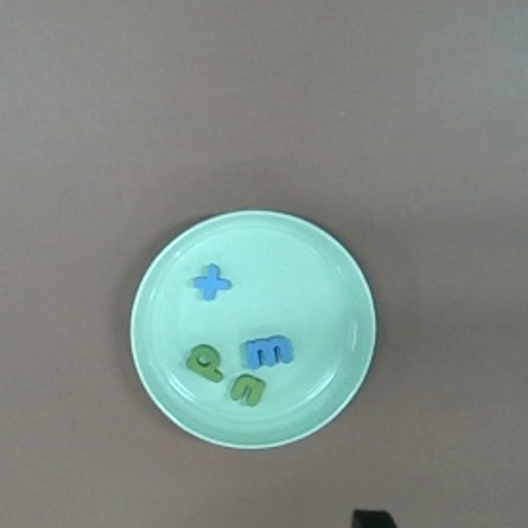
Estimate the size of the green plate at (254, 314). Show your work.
True span: about 19.9 cm
Edges: (132, 329), (376, 329)
Span in pixels = 376 - 132 = 244 px
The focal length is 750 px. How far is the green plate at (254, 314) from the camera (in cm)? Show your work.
Distance from the camera = focal length * true span / span in pixels = 750 * 19.9 / 244 = 61.2 cm
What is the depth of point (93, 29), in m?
0.60
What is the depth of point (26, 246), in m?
0.63
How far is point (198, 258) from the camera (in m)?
0.62
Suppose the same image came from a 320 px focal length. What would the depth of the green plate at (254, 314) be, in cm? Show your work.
Distance from the camera = focal length * true span / span in pixels = 320 * 19.9 / 244 = 26.1 cm
